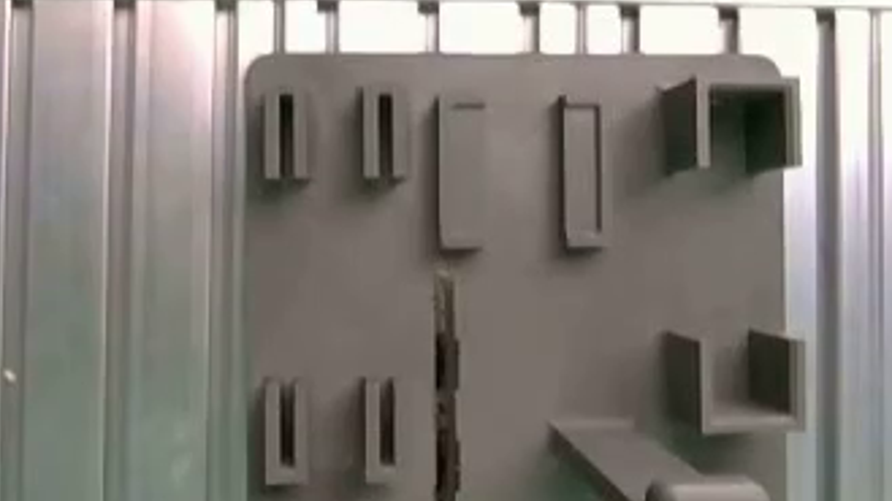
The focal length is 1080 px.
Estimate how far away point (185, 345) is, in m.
0.413
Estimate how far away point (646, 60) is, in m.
0.417
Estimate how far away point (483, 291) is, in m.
0.411
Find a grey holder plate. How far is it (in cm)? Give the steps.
Pixel: (597, 196)
Opposite edges: (249, 346), (783, 336)
Apparent span = √((783 - 249)² + (346 - 336)²) = 534 px
True span ≈ 19.8 cm
Depth = focal length · true span / apparent span = 1080 · 19.8 / 534 = 40.0 cm
